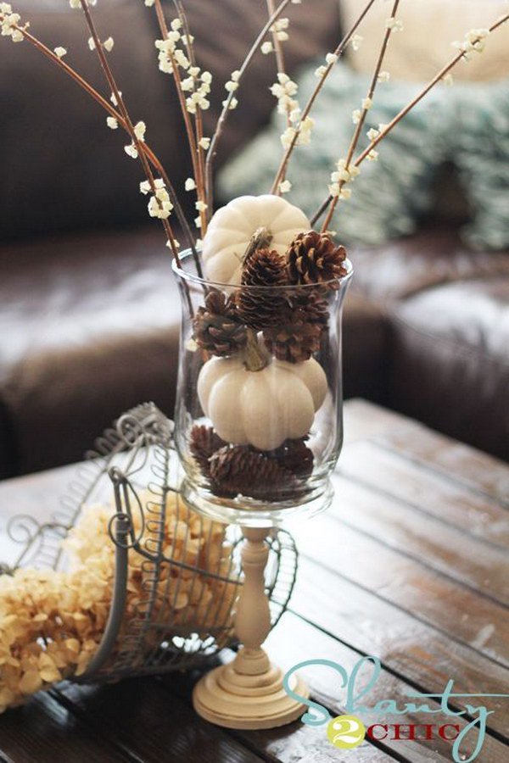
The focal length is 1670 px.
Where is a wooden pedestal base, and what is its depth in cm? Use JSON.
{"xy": [247, 694], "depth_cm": 139.5}
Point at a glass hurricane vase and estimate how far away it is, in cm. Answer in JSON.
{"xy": [259, 449], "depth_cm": 129.7}
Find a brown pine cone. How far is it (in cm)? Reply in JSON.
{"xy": [249, 474], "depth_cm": 129.7}
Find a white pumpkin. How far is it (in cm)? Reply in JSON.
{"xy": [260, 399], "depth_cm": 128.4}
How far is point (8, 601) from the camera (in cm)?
135.5
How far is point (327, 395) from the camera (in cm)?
133.1
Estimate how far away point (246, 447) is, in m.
1.30
